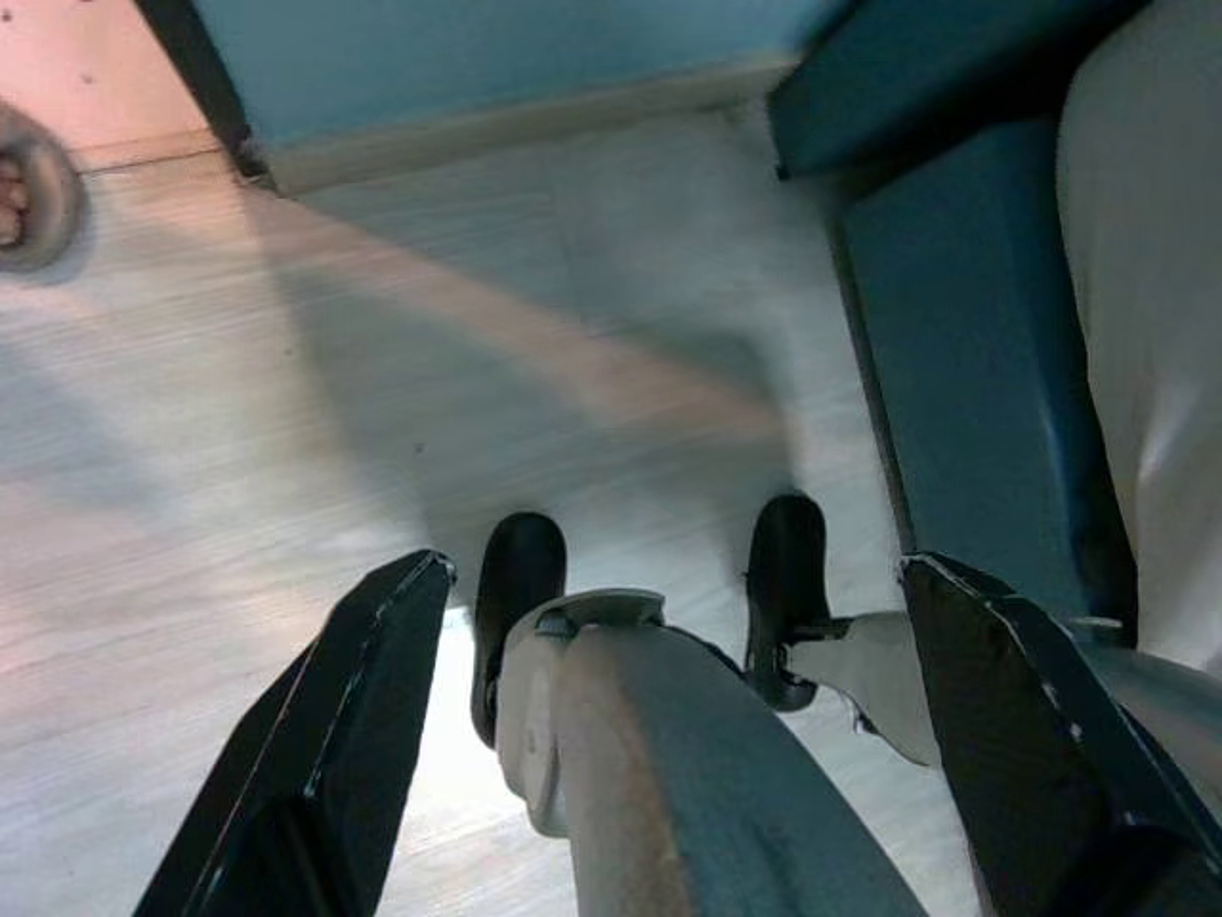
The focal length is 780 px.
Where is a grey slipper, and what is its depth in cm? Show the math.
Location: (52, 182)
Opposite edges: (42, 128), (42, 266)
Span in the image = 266 - 128 = 138 px
Actual span ≈ 9.4 cm
Depth = focal length × actual span / span in the image = 780 × 9.4 / 138 = 53.1 cm
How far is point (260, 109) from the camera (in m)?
0.462
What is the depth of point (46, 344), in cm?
54.8
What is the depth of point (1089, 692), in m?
0.078
